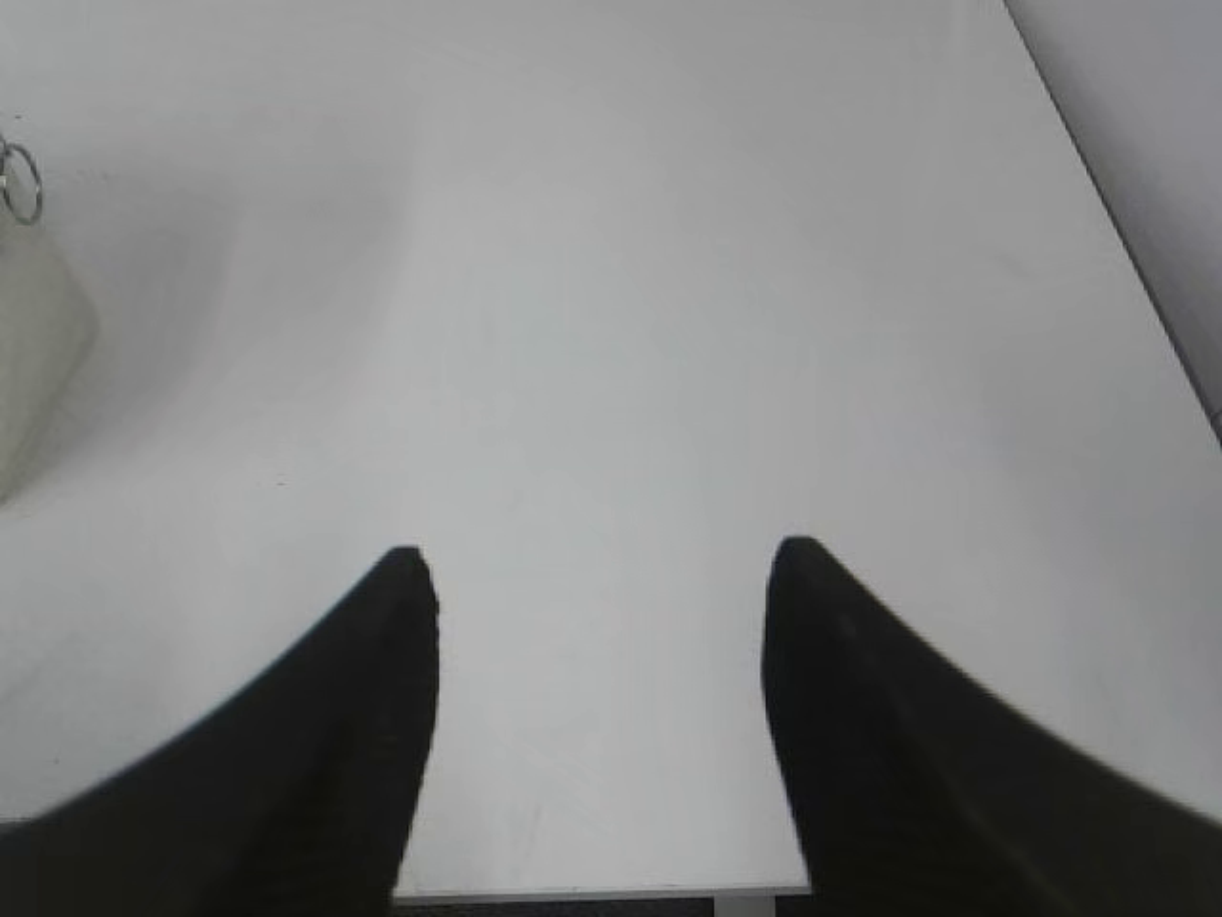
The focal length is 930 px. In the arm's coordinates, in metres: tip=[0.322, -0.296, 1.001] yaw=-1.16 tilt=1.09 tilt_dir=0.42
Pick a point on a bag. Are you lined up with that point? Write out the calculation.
Bag: at (35, 352)
Going straight down, the gripper lands: below the image
Offset right in the image ≈ -0.219 m
Offset up in the image ≈ 0.197 m
Image right, in the arm's axes = (cos(yaw), sin(yaw)) = (cos(-1.16), sin(-1.16)) = (0.399, -0.917)
Image up, in the arm's axes = (-sin(yaw), cos(yaw)) = (0.917, 0.399)
Move = offset right × image right + offset up × image up = -0.219 × (0.399, -0.917) + 0.197 × (0.917, 0.399) = (0.093, 0.279) m
Goal = tip + move = (0.322, -0.296) + (0.093, 0.279) = (0.415, -0.017) m
Length of the move = √(0.093² + 0.279²) = 0.294 m
Lined up (within 0.02 m)? 0.294 ≥ 0.02, so no
